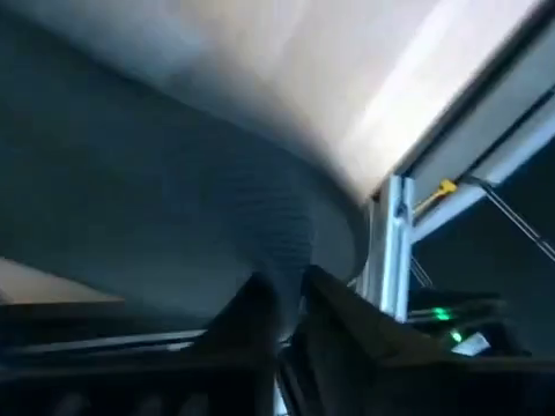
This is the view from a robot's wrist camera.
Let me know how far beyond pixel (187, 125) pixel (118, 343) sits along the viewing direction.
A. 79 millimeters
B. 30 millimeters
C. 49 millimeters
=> C. 49 millimeters
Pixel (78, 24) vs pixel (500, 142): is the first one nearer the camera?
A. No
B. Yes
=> B. Yes
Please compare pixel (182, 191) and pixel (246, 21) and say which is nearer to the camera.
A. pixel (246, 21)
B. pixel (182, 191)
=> A. pixel (246, 21)
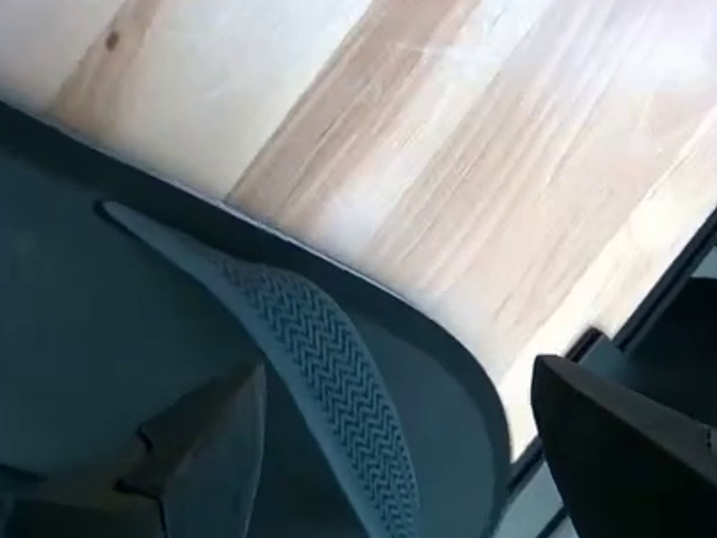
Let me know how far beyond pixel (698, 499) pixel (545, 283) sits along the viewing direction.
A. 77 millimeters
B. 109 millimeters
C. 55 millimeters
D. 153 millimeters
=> D. 153 millimeters
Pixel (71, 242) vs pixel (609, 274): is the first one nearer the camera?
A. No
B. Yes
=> B. Yes
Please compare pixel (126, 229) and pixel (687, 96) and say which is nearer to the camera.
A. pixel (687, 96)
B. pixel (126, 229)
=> B. pixel (126, 229)
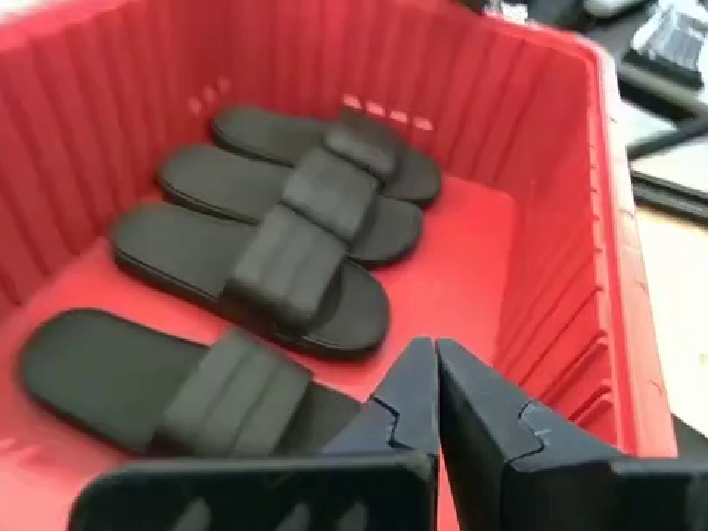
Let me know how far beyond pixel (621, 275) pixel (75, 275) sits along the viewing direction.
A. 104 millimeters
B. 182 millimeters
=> B. 182 millimeters
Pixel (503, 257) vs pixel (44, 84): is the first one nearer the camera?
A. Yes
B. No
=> B. No
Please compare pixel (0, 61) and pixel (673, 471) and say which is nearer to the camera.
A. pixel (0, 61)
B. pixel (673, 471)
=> B. pixel (673, 471)
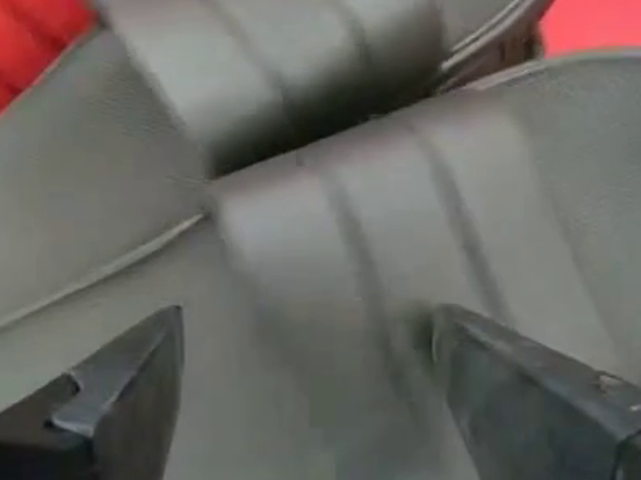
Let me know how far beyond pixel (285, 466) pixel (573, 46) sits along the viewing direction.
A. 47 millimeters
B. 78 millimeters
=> A. 47 millimeters
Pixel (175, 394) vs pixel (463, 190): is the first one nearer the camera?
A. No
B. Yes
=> B. Yes
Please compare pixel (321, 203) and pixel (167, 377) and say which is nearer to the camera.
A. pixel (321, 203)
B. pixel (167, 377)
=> B. pixel (167, 377)
